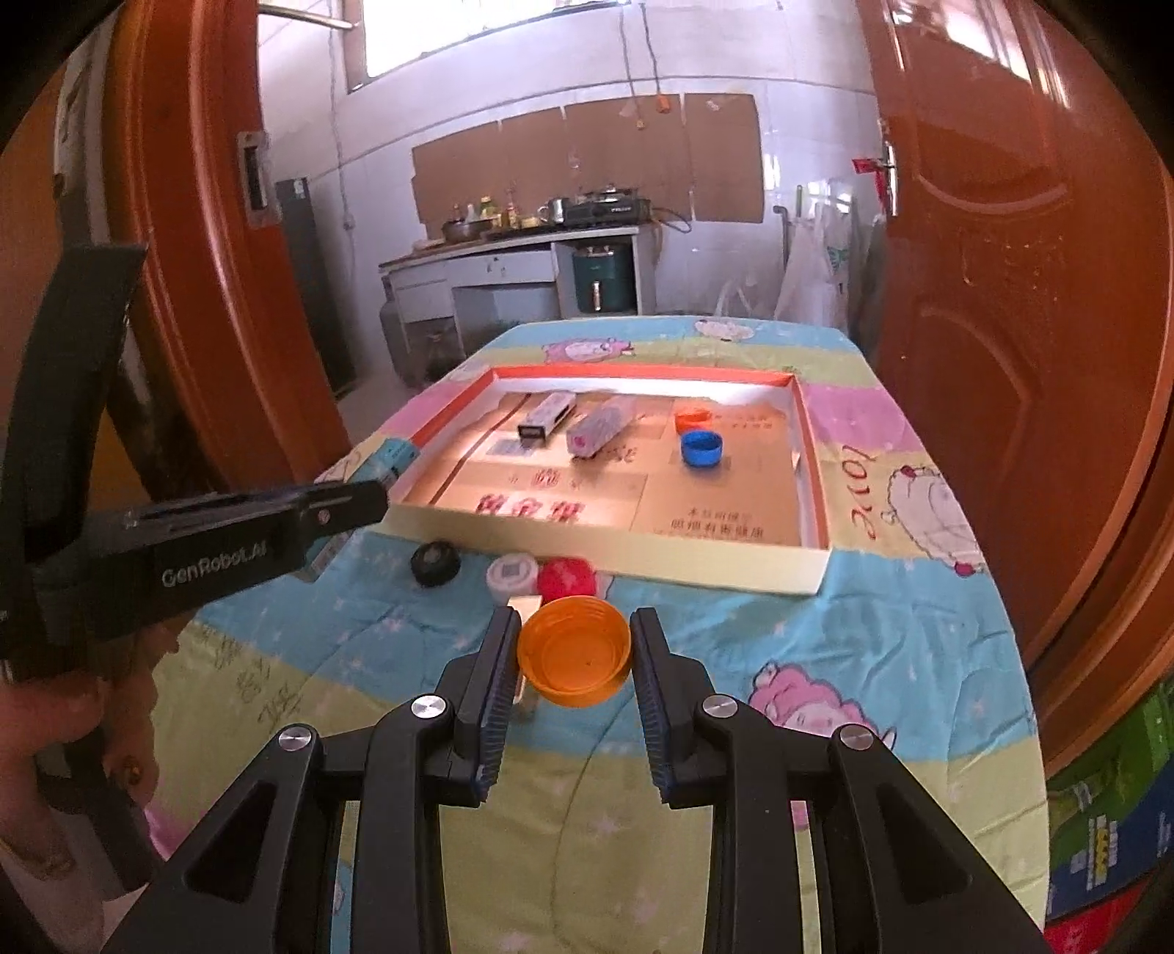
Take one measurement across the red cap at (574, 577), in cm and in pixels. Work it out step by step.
Actual size ≈ 3.2 cm
Opposite edges: (536, 583), (596, 574)
Size in the image = √((596 - 536)² + (583 - 574)²) = 61 px
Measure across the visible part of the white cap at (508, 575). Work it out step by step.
Actual size ≈ 2.9 cm
Opposite edges: (486, 580), (537, 571)
Size in the image = √((537 - 486)² + (580 - 571)²) = 52 px
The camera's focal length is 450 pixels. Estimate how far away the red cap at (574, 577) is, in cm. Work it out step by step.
Distance = focal length × actual size / size in the image = 450 × 3.2 / 61 = 23.6 cm
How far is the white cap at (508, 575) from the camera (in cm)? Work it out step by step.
Distance = focal length × actual size / size in the image = 450 × 2.9 / 52 = 25.1 cm
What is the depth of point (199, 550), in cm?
7.9
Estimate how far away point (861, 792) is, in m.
0.048
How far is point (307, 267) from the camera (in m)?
2.114
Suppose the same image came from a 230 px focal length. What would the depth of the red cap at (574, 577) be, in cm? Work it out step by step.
Distance = focal length × actual size / size in the image = 230 × 3.2 / 61 = 12.1 cm
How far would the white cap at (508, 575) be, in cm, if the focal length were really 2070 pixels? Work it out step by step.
Distance = focal length × actual size / size in the image = 2070 × 2.9 / 52 = 115.4 cm
